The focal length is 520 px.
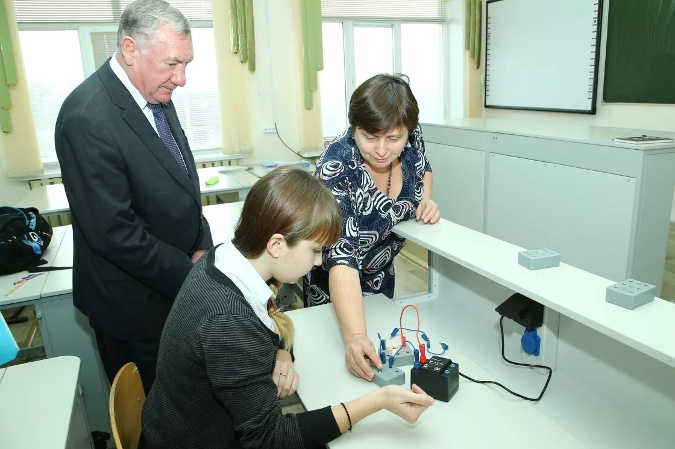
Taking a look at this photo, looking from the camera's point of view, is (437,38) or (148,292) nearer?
(148,292)

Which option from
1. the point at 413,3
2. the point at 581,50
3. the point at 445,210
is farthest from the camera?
the point at 413,3

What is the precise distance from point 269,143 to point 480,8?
9.70 feet

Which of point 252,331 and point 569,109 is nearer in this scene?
point 252,331

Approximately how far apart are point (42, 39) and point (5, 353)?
415 centimetres

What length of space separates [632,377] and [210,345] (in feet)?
3.12

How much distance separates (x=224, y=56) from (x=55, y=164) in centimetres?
187

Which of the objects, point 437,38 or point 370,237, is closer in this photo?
point 370,237

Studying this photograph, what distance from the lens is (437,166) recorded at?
418cm

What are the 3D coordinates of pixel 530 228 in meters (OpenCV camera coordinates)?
(1.24, 0.03, 3.31)

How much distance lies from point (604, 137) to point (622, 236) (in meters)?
0.60

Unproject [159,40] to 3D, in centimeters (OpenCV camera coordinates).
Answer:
(-48, -50, 143)

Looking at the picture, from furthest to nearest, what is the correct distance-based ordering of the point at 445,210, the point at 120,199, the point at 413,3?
the point at 413,3, the point at 445,210, the point at 120,199

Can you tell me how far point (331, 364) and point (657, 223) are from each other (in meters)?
2.14

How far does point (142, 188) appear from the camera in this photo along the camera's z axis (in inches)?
58.6

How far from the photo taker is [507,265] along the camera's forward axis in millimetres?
1320

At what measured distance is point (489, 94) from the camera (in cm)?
622

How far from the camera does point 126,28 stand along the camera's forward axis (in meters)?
1.43

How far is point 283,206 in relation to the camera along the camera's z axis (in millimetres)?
1020

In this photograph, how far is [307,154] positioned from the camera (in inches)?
220

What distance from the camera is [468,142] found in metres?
3.80

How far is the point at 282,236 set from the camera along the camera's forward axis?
1036 mm

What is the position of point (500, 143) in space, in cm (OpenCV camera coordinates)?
(111, -55, 350)
